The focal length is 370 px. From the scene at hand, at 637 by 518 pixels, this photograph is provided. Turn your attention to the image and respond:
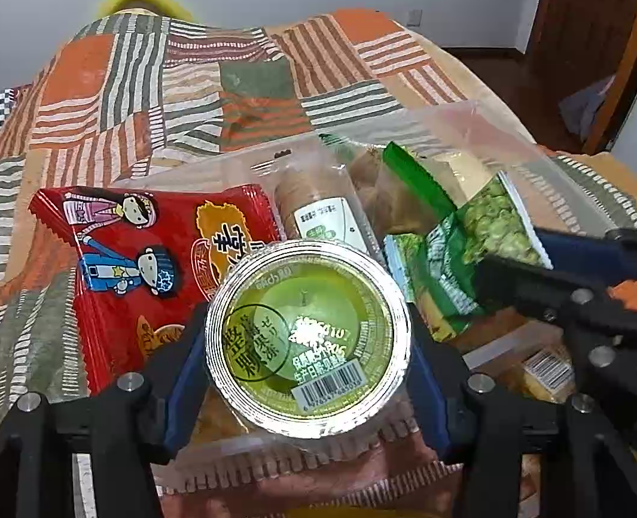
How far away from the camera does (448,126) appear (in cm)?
23.0

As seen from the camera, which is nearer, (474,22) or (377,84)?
(377,84)

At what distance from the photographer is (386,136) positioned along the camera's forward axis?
0.720 ft

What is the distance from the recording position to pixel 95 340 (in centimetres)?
9.2

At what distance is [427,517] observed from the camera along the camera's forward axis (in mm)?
124

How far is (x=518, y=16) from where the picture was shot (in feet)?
5.326

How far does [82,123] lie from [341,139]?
0.432 meters

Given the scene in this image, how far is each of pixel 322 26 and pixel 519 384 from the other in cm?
63.3

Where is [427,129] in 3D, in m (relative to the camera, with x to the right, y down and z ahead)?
(0.074, -0.085, 0.227)

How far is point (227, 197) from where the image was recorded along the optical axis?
0.161 metres

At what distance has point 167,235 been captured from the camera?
0.126 meters

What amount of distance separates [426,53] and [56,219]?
1.877 ft

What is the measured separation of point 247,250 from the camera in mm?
157

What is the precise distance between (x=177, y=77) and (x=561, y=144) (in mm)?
1590

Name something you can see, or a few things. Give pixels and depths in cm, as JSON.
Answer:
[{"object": "red noodle bag", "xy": [152, 250], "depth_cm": 11.8}, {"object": "green jelly cup", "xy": [308, 330], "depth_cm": 9.9}]

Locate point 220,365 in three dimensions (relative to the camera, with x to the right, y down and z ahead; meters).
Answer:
(-0.027, 0.030, 0.096)

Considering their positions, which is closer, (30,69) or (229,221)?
(229,221)

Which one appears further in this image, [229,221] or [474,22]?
[474,22]
